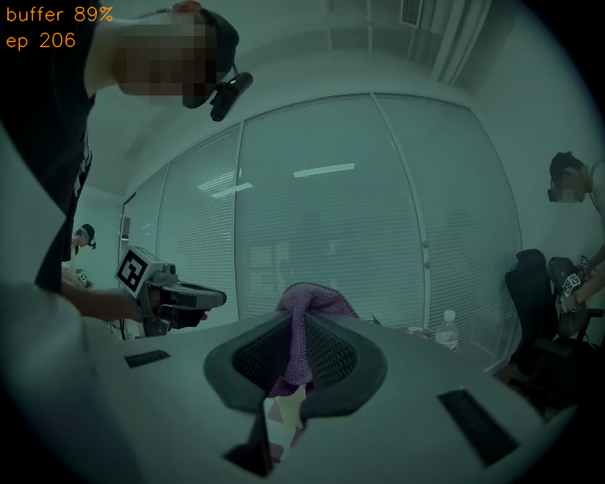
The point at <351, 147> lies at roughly 78.7 centimetres from the camera.
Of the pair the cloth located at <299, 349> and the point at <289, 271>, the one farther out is the point at <289, 271>.
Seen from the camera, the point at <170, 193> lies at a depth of 113.1 centimetres.
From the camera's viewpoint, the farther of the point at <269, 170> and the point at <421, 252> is the point at <269, 170>.
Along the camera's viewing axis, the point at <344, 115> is 82.4 centimetres out.
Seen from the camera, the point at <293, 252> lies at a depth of 79.7 centimetres.
